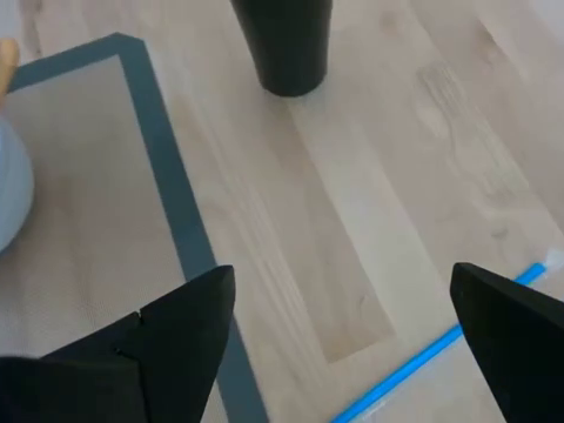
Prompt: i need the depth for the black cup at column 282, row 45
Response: 25.9 cm.

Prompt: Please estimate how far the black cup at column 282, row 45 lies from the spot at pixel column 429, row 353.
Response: 22.6 cm.

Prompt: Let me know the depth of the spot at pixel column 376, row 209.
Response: 27.9 cm.

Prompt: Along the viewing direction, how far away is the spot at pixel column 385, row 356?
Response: 24.4 cm.

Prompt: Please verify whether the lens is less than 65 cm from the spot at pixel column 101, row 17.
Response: Yes.

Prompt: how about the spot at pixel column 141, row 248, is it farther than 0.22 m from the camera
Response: Yes.

